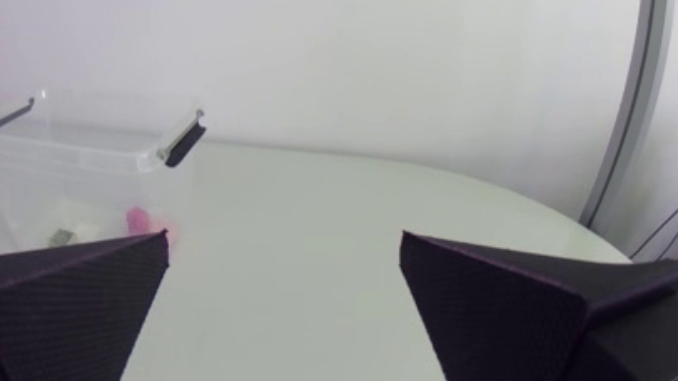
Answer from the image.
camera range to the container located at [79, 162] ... 28.5 cm
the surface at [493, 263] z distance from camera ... 6.8 cm
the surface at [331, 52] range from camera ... 68.7 cm
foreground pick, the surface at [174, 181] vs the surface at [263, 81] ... the surface at [174, 181]
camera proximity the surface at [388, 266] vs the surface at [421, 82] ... the surface at [388, 266]
